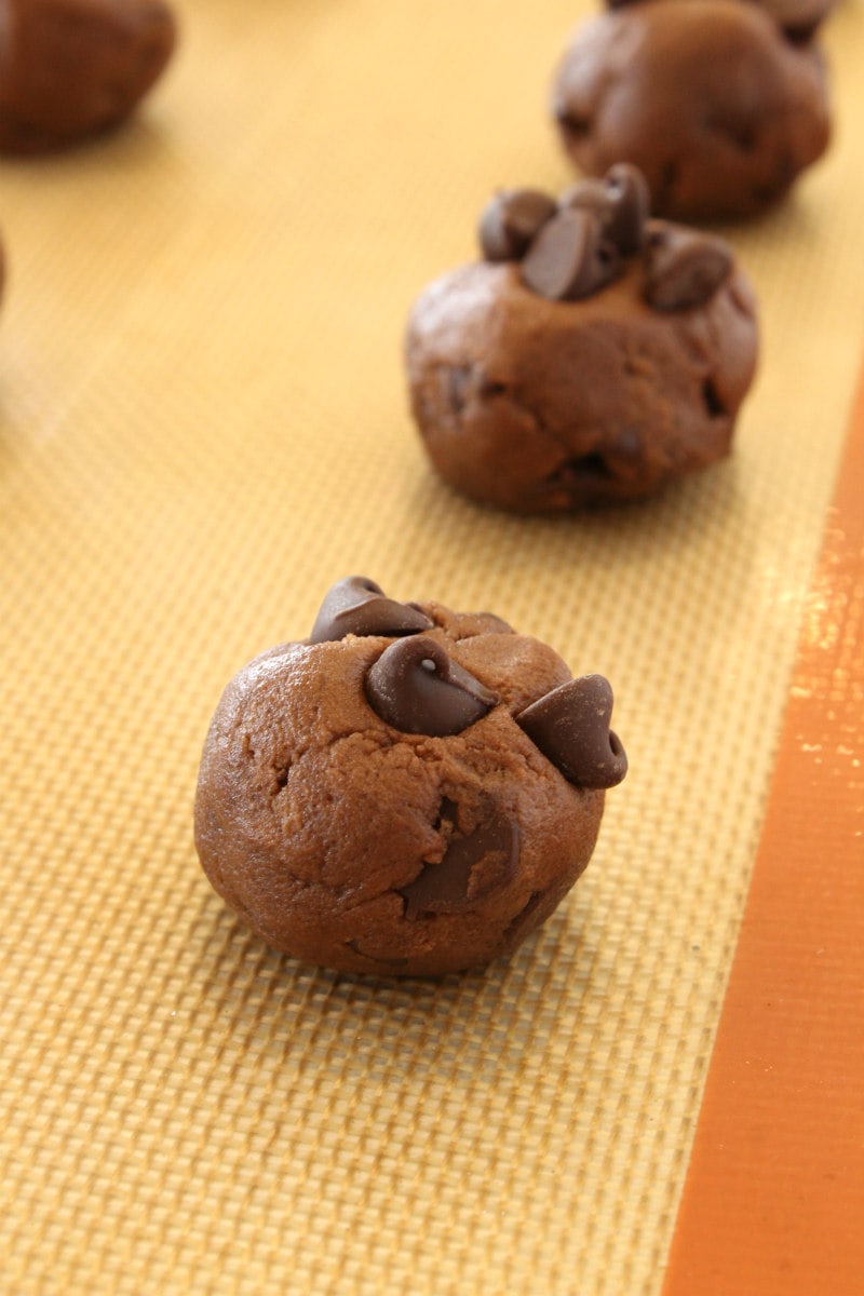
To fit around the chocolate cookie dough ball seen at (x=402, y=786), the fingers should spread 3.7 cm.
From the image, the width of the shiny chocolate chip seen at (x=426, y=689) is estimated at 1.1 cm.
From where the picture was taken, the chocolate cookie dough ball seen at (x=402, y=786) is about 19.9 cm away.
